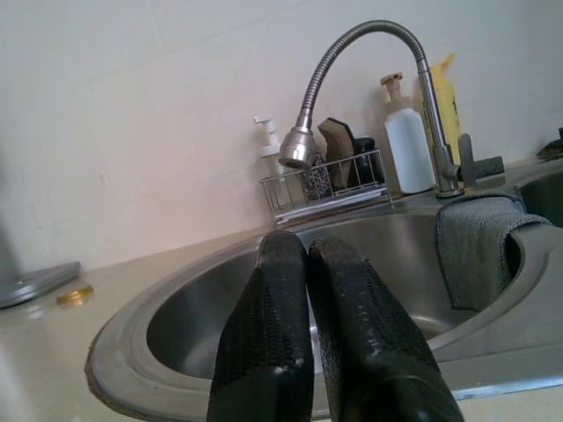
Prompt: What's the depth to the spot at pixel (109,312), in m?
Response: Approx. 0.410 metres

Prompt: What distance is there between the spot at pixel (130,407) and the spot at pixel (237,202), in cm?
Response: Approx. 48.8 centimetres

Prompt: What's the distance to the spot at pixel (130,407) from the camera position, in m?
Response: Approx. 0.208 metres

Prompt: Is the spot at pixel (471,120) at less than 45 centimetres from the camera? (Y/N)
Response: N

